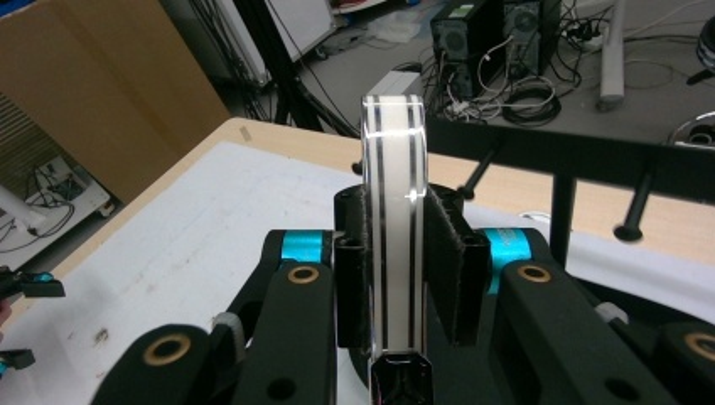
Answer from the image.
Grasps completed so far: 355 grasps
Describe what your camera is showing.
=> A black gripper with blue accents holds a narrow, shiny, pale striped item upright over a table partly covered in white, with cables and computer equipment on the floor behind.
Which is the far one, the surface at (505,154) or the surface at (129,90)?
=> the surface at (129,90)
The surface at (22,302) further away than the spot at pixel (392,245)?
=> yes
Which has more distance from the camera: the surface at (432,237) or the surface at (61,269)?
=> the surface at (61,269)
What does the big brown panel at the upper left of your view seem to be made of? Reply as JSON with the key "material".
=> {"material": "cardboard"}
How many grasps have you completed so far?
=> 355 grasps
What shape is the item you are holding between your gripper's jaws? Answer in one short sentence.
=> It is long and narrow with a rounded top end.
